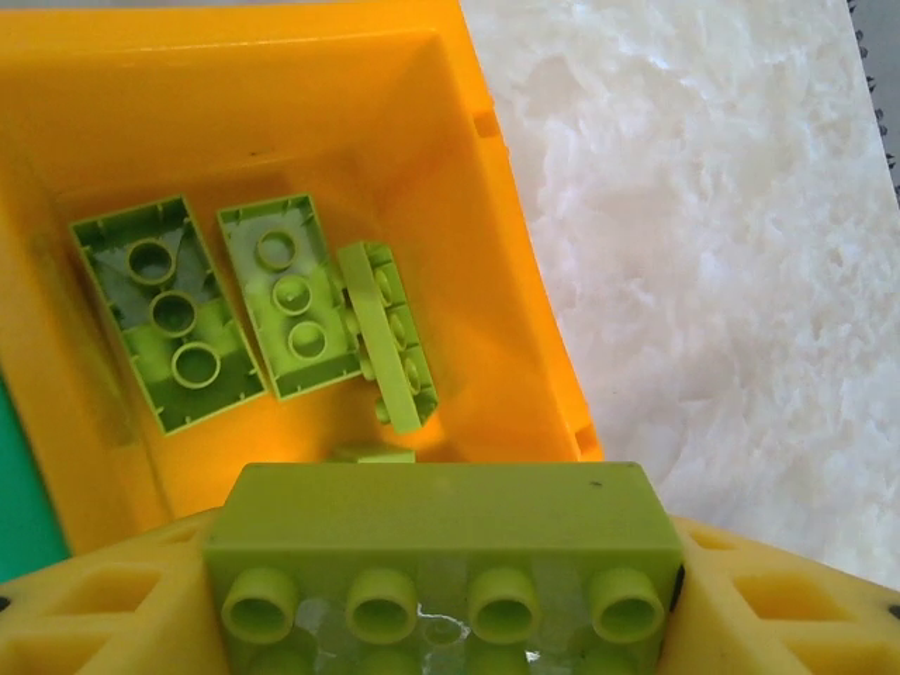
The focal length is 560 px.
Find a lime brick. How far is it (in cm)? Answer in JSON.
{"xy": [438, 511], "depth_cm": 7.5}
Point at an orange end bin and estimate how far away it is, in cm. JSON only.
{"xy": [495, 184], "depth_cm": 14.5}
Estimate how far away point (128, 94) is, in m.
0.123
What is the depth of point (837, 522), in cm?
31.8
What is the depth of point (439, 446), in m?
0.215
